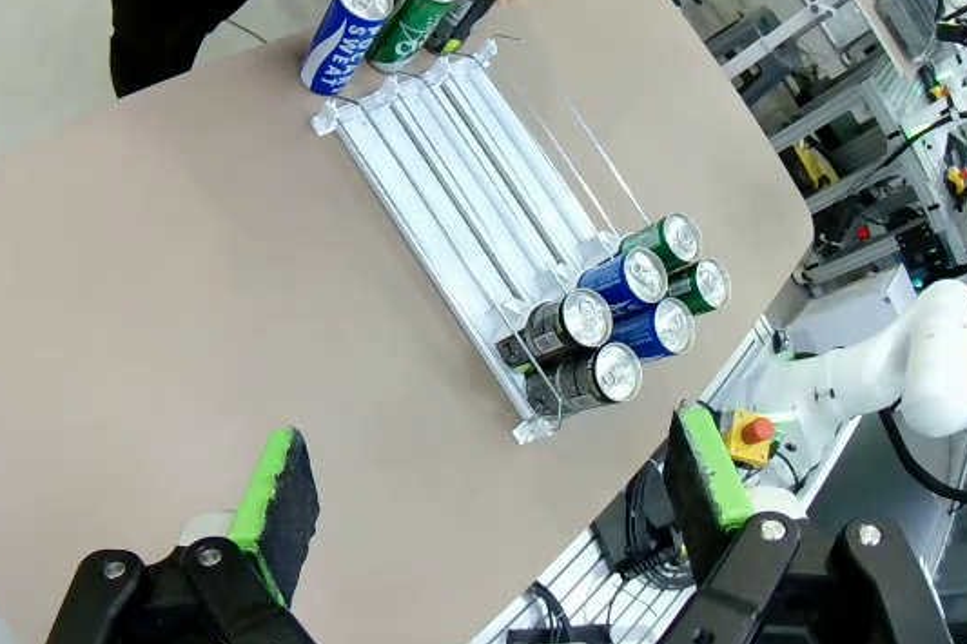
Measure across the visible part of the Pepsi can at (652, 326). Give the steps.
Physical size ≈ 4.5 cm
Opposite edges: (645, 311), (665, 356)
Size in pixels = √((665 − 645)² + (356 − 311)²) = 49 px
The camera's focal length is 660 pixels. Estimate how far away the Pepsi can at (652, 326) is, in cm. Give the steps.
Depth = focal length × physical size / size in pixels = 660 × 4.5 / 49 = 60.6 cm
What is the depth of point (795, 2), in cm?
328.4
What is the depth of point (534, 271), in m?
0.686
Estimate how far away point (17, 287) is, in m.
0.465
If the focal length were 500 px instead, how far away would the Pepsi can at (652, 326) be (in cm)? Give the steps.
Depth = focal length × physical size / size in pixels = 500 × 4.5 / 49 = 45.9 cm
